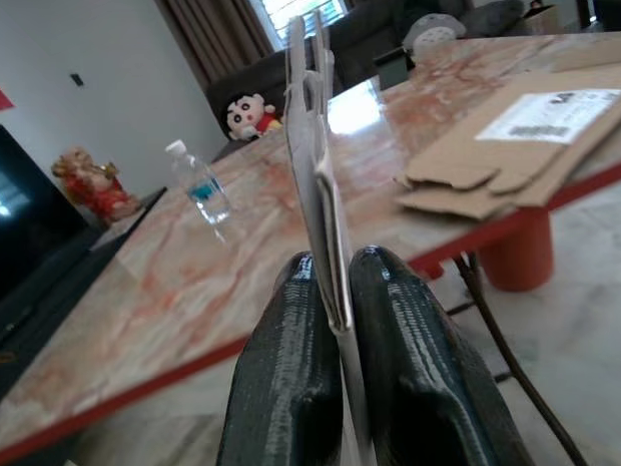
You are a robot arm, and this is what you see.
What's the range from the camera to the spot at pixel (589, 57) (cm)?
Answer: 48.8
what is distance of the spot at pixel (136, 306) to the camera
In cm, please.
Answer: 53.1
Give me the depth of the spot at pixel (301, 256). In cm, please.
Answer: 8.3
